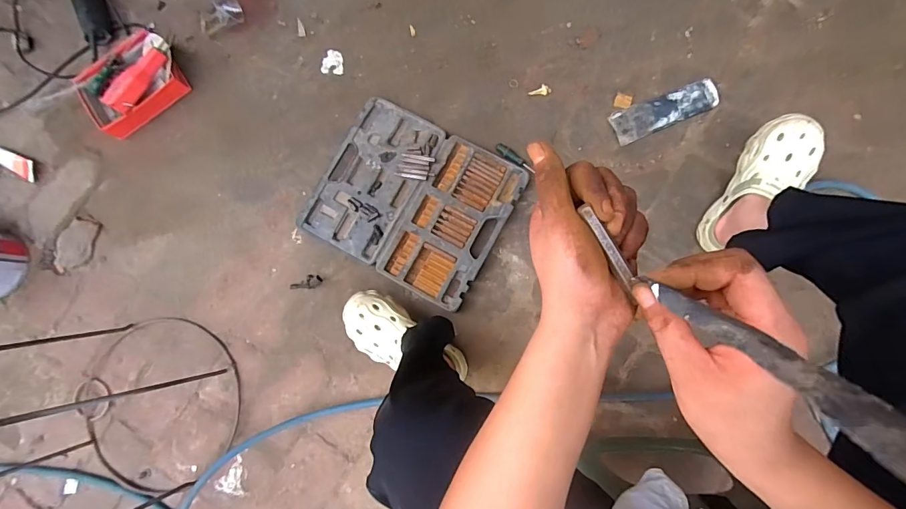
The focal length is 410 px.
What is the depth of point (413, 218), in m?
0.878
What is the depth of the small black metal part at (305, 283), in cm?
89.2
